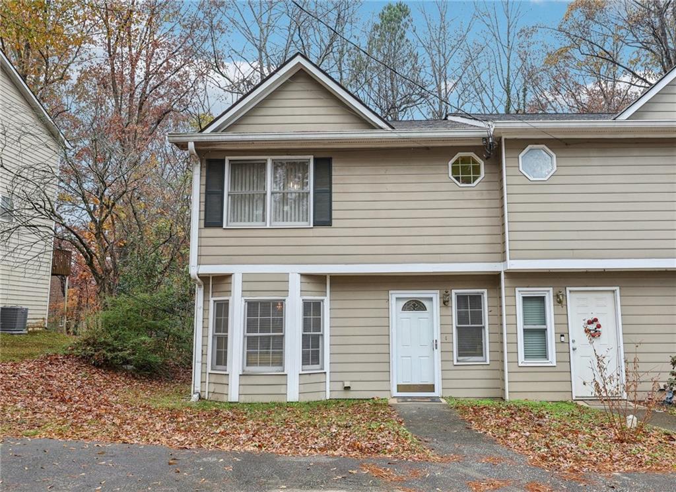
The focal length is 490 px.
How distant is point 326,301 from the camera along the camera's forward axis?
10008 mm

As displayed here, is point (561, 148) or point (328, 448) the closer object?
point (328, 448)

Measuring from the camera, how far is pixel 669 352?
9.57 meters

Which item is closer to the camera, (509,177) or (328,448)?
(328,448)

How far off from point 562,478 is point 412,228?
217 inches

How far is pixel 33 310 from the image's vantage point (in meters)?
16.8

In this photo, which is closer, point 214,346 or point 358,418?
point 358,418

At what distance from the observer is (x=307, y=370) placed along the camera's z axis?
31.7 ft

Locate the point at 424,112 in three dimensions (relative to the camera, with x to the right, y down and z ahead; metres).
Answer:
(3.89, -5.97, 22.00)

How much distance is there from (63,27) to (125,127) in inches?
189

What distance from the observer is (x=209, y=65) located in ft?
68.0

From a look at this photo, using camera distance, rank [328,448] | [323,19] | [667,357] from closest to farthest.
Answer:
[328,448]
[667,357]
[323,19]

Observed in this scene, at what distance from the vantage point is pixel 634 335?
9648mm

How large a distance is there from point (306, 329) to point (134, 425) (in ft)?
11.7

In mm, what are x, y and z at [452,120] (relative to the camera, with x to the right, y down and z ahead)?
(2874, -3148, 12328)

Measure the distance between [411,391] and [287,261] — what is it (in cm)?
359

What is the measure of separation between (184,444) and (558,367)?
22.9 feet

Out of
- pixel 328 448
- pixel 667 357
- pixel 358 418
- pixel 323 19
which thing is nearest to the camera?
pixel 328 448

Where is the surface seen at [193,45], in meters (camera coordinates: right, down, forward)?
(-6.11, -8.50, 20.81)

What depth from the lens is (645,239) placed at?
9.58 m

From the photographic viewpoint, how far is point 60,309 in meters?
26.3

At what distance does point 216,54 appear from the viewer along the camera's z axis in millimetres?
20781

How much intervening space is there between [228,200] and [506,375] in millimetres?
6507
